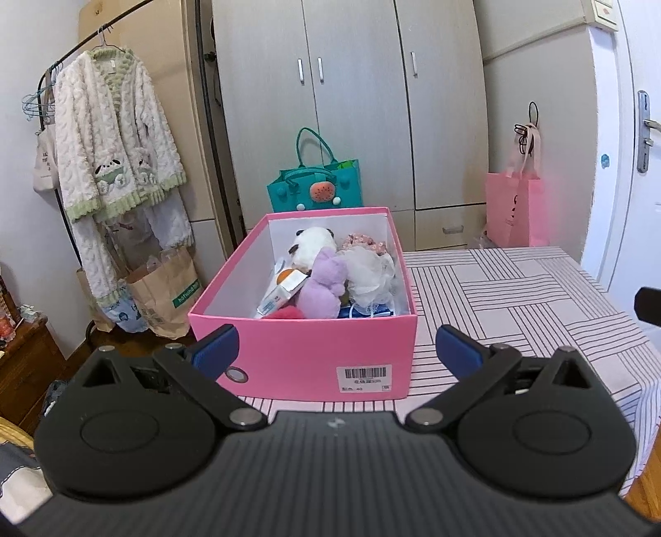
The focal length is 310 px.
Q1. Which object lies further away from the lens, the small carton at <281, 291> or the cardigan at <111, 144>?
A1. The cardigan.

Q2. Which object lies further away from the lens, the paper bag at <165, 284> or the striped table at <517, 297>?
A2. The paper bag.

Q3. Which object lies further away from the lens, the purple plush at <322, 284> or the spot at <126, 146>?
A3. The spot at <126, 146>.

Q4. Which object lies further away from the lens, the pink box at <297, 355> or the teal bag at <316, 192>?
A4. The teal bag.

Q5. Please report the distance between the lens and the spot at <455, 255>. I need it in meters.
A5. 0.551 m.

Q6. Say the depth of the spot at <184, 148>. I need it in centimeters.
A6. 119.0 cm.

